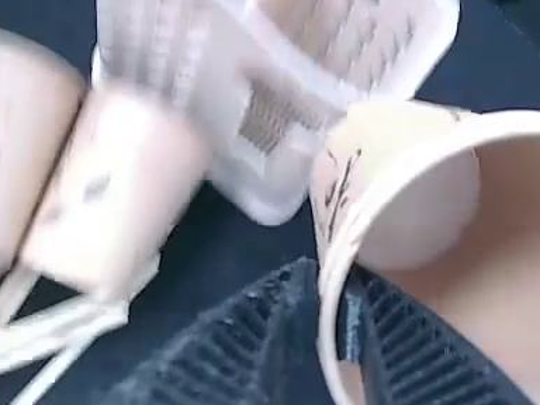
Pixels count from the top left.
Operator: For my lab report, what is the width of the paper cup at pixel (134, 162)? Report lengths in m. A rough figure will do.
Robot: My estimate is 0.06 metres.
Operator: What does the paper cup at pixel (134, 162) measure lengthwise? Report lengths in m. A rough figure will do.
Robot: It's 0.09 metres long.
